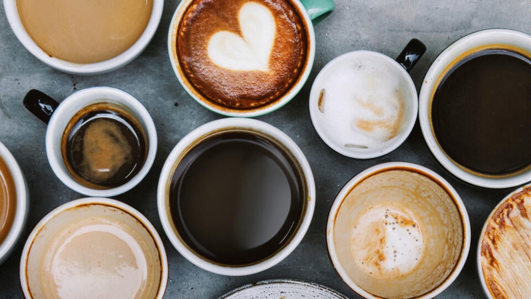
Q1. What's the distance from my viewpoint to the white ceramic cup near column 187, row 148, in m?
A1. ~0.402 m

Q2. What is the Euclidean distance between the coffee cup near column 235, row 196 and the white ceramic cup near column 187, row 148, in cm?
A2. ~4.2 cm

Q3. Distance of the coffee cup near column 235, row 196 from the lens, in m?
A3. ~0.418 m

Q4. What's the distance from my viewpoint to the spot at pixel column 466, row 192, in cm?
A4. ~44.2 cm

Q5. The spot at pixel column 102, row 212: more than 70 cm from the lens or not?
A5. no

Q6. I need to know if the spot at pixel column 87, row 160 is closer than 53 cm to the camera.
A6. yes

